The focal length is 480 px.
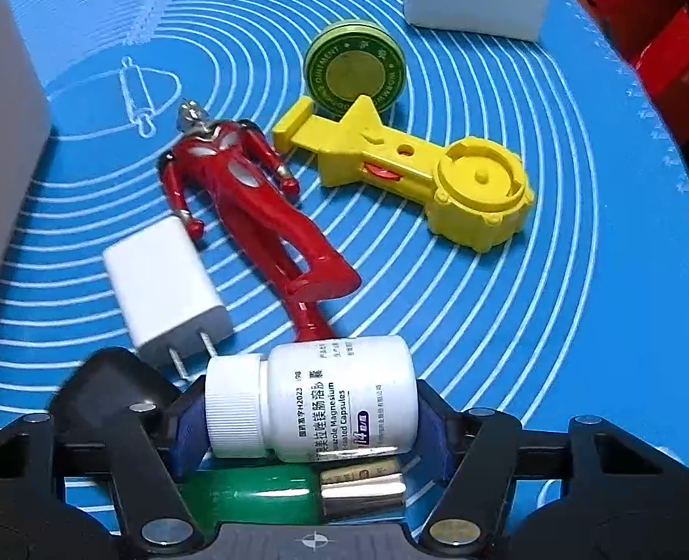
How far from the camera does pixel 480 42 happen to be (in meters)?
0.273

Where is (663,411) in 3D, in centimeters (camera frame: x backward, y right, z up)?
(-16.1, 12.9, -5.2)

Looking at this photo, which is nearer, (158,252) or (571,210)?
(158,252)

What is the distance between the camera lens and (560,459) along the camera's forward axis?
0.279 feet

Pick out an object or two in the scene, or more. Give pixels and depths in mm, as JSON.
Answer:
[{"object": "yellow plastic toy", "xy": [409, 164], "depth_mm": 194}, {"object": "round green tin", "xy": [354, 70], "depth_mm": 210}, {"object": "white plug adapter", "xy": [163, 290], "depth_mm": 162}, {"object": "white pill bottle", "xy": [318, 396], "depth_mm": 119}]

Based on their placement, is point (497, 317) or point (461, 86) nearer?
point (497, 317)

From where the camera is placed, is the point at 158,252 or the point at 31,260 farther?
the point at 31,260

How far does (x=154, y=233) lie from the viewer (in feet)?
0.567

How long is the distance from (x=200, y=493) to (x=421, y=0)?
0.280m

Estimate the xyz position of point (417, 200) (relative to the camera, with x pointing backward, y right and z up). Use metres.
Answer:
(-0.201, 0.030, 0.033)

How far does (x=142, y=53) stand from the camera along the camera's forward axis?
270 mm

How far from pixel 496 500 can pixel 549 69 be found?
274 millimetres

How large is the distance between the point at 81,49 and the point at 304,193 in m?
0.219

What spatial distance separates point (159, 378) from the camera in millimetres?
148

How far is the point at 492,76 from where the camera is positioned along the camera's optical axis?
0.255m

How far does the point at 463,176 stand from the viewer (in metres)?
0.189

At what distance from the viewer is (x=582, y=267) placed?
19.3 cm

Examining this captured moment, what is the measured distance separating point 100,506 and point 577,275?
0.204 meters
